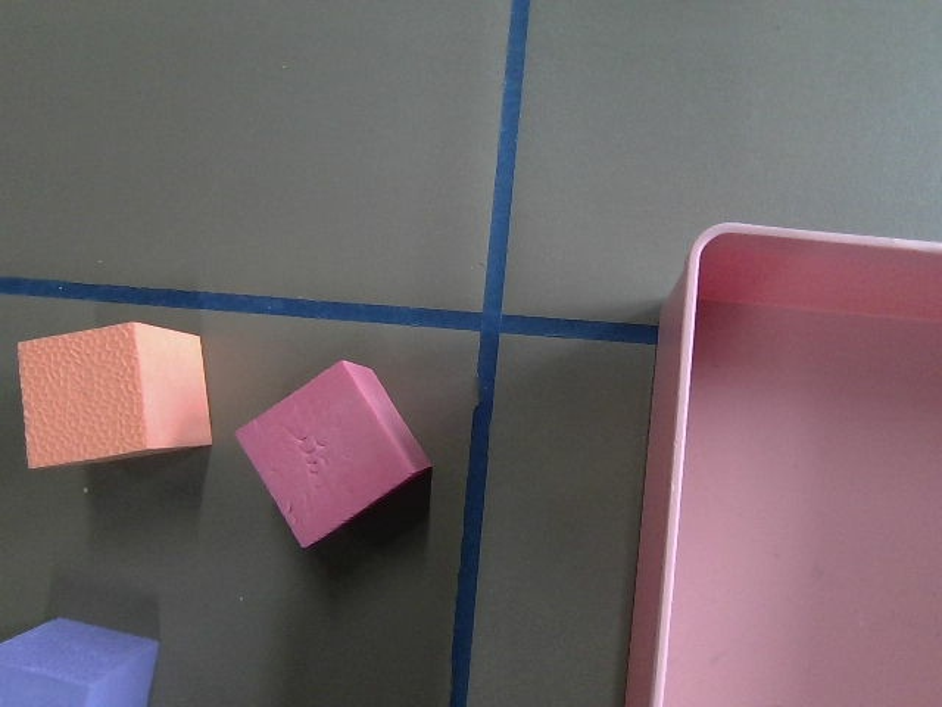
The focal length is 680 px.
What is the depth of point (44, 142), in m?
0.393
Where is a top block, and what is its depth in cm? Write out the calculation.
Pixel: (115, 391)
Endpoints: (105, 327), (120, 457)
Apparent span = sqrt((120 - 105)^2 + (457 - 327)^2) = 131 px
Actual span ≈ 6.1 cm
Distance = focal length * actual span / apparent span = 680 * 6.1 / 131 = 31.7 cm
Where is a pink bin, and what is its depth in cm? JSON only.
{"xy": [789, 588], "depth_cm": 33.5}
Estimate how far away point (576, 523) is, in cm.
35.0
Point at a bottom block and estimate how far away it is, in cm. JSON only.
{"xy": [64, 663], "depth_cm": 32.0}
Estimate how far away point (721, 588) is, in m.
0.338
